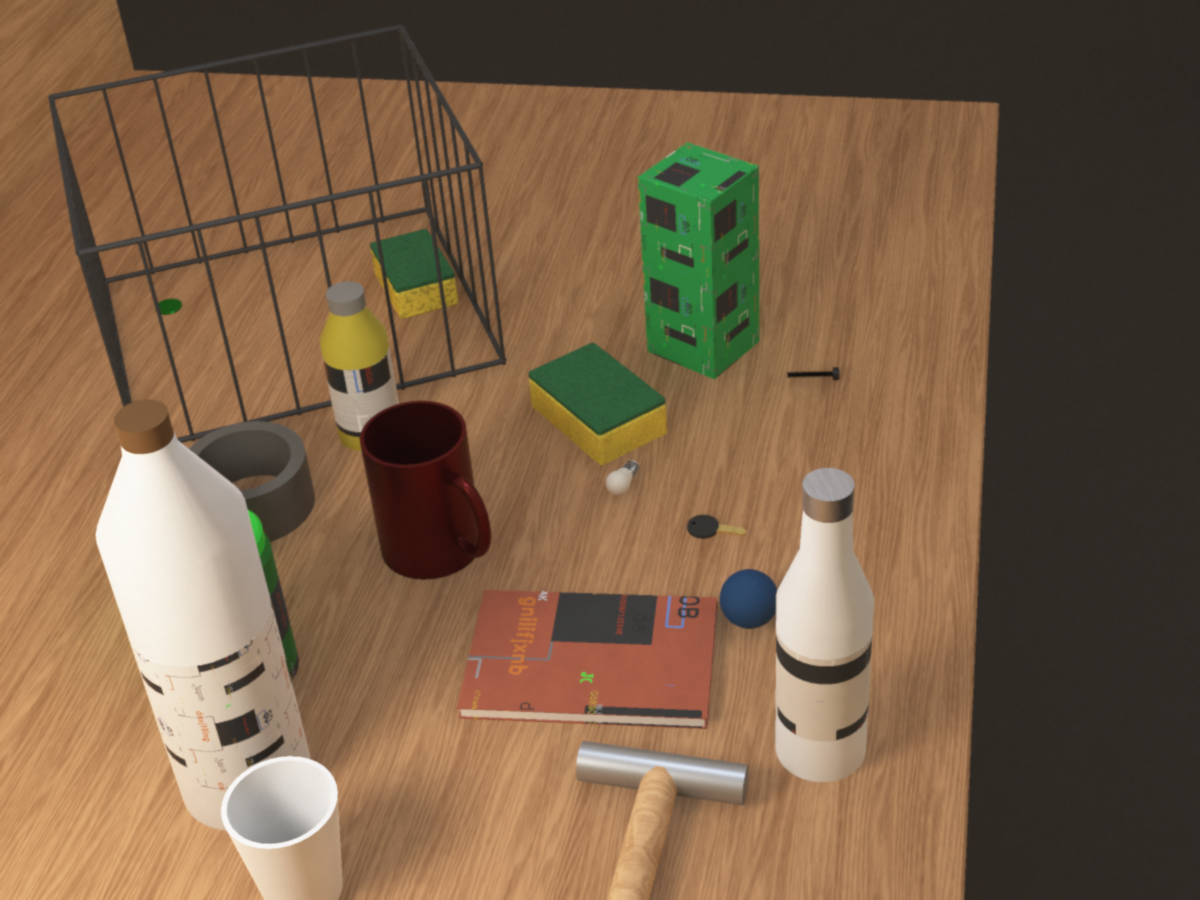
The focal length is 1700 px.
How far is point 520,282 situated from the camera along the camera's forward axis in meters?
1.600

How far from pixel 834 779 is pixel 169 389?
711 millimetres

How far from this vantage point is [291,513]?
1.335 m

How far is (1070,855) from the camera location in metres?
1.991

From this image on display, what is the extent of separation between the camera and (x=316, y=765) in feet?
3.419

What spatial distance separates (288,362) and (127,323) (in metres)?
0.246

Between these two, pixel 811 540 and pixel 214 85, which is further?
pixel 214 85

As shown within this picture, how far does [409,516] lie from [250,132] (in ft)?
2.522

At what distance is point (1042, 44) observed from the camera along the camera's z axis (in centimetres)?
358.6

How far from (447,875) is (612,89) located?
1058mm

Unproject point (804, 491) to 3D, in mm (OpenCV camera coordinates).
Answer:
(119, 24, 993)

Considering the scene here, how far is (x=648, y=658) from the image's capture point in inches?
47.19

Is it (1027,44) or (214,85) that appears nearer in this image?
(214,85)

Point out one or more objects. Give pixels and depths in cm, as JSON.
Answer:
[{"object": "bolt", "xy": [816, 374], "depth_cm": 144.9}, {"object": "bottle", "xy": [196, 612], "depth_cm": 99.4}]

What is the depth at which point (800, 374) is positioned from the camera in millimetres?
1451

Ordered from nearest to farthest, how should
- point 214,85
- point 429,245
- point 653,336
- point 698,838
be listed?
point 698,838, point 653,336, point 429,245, point 214,85

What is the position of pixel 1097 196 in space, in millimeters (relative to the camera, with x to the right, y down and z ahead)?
(907, -462, 3107)

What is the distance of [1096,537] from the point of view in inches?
94.76
